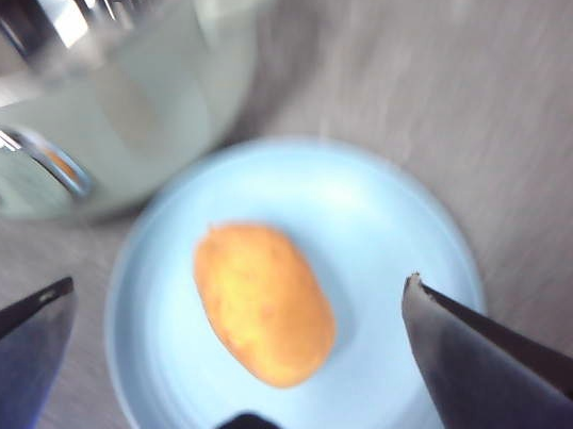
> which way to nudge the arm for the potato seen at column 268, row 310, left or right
Right.
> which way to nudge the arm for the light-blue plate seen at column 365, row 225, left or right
Right.
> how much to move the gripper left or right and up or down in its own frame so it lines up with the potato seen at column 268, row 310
Right by 1.4 cm, then down by 6.0 cm.
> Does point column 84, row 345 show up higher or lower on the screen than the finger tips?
Lower.
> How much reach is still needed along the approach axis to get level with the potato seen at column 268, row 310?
About 7.7 cm.
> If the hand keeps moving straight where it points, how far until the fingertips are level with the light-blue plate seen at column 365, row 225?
About 15.4 cm.
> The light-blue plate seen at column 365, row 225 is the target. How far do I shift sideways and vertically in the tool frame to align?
Right by 7.7 cm, then down by 5.0 cm.
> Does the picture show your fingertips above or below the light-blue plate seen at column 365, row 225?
Below.
